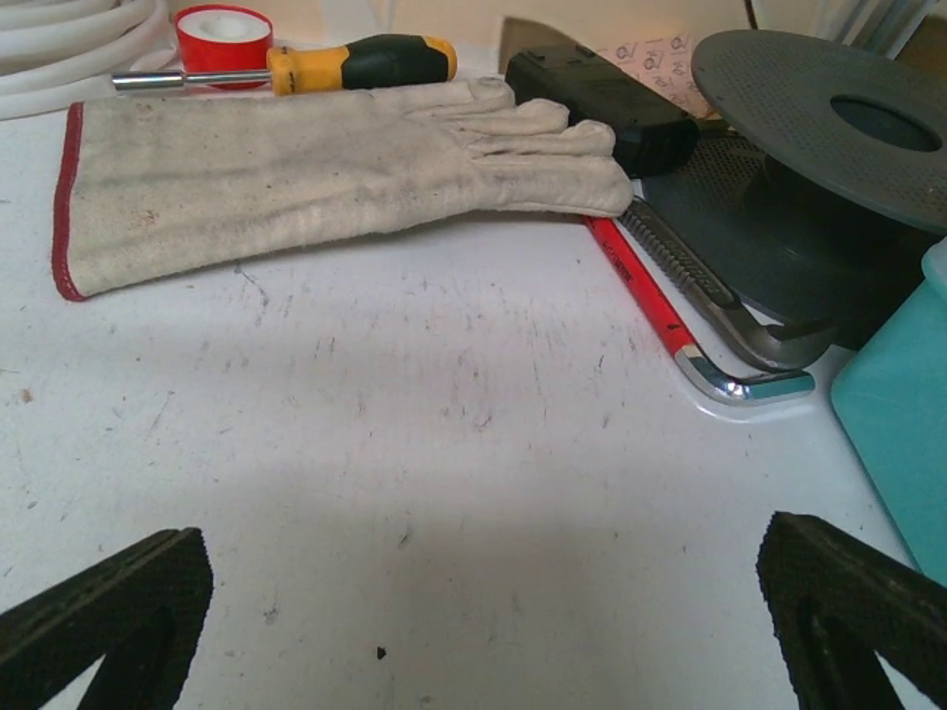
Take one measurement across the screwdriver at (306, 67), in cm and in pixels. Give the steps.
True span ≈ 17.9 cm
Opposite edges: (113, 83), (455, 55)
Span in pixels = √((455 - 113)² + (83 - 55)²) = 343 px
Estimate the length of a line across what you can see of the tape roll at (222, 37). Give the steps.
True span ≈ 4.8 cm
Opposite edges: (178, 38), (273, 38)
Span in pixels = 273 - 178 = 95 px
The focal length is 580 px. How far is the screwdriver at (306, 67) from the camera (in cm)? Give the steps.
Depth = focal length × true span / span in pixels = 580 × 17.9 / 343 = 30.3 cm
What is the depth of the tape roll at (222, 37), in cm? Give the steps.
Depth = focal length × true span / span in pixels = 580 × 4.8 / 95 = 29.3 cm
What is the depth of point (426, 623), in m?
0.156
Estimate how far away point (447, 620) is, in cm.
15.7
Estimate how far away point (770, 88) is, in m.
0.277
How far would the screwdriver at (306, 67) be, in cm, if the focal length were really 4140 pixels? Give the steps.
Depth = focal length × true span / span in pixels = 4140 × 17.9 / 343 = 216.1 cm
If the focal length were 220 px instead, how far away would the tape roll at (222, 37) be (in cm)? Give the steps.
Depth = focal length × true span / span in pixels = 220 × 4.8 / 95 = 11.1 cm
